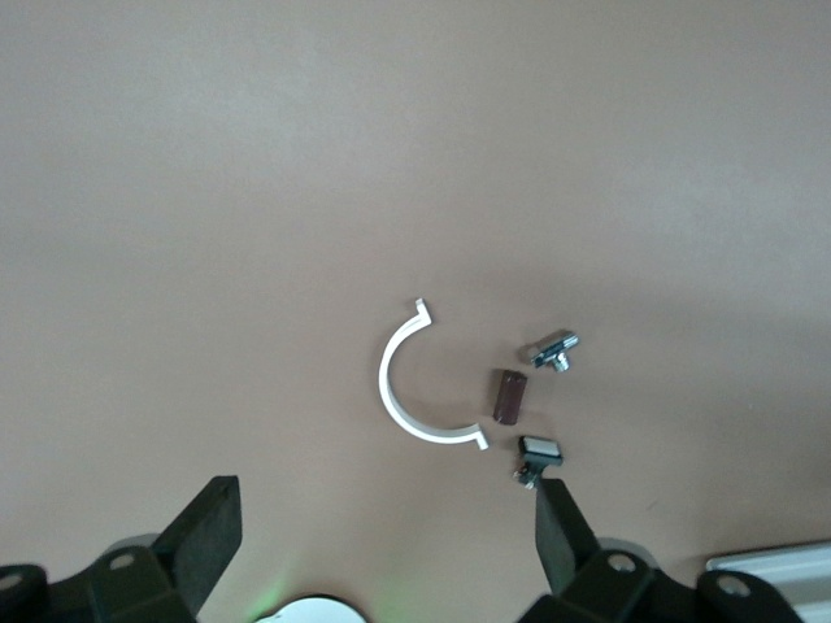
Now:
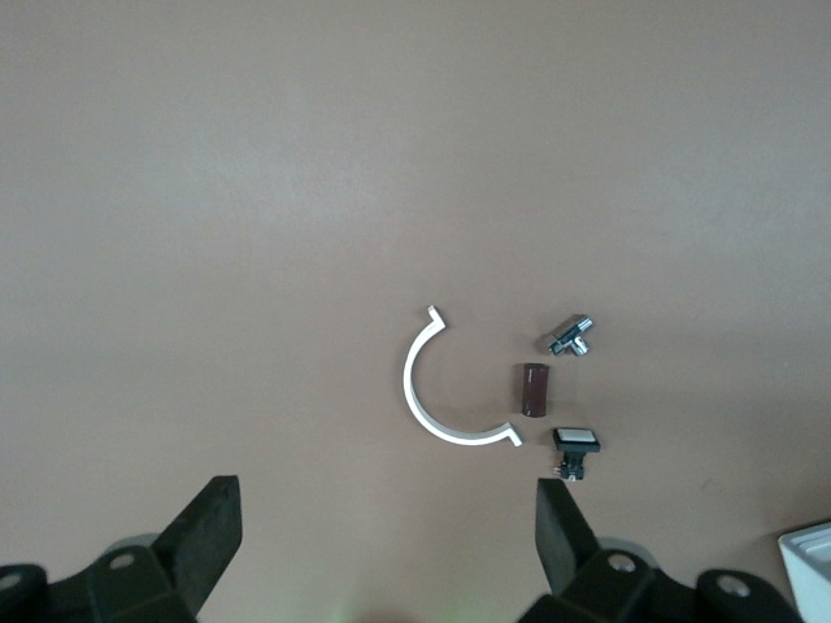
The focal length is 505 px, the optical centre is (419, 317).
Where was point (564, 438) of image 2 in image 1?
[529, 448]
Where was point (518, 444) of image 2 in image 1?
[484, 447]
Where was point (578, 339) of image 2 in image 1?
[561, 355]
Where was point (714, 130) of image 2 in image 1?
[737, 167]
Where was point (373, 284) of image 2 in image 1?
[362, 267]
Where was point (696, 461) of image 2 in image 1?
[649, 483]
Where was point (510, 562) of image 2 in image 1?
[456, 553]
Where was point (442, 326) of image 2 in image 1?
[428, 321]
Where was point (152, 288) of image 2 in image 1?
[121, 233]
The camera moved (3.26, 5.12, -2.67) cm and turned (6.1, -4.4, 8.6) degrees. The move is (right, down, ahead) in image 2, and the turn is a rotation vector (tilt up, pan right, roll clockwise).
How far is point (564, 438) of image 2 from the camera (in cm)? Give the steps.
Match in image 1: (529, 448)
Lens distortion: small
Corrected for the turn = (529, 448) rotated by (-6.1, 4.4, -8.6) degrees = (598, 488)
Parallax in y = 488 - 438 = 50 px
Pixels from centre = 488 - 317 = 171 px
Depth = (focal length * move down - pixels from centre * move ahead) / parallax = (505 * 5.12 - 171 * (-2.67)) / 50 = (2585.6 - (-456.57)) / 50 = 3042.17 / 50 = 60.8 cm
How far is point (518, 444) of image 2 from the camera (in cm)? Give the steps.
Match in image 1: (484, 447)
Lens distortion: small
Corrected for the turn = (484, 447) rotated by (-6.1, 4.4, -8.6) degrees = (551, 493)
Parallax in y = 493 - 444 = 49 px
Pixels from centre = 493 - 317 = 176 px
Depth = (focal length * move down - pixels from centre * move ahead) / parallax = (505 * 5.12 - 176 * (-2.67)) / 49 = (2585.6 - (-469.92)) / 49 = 3055.52 / 49 = 62.4 cm
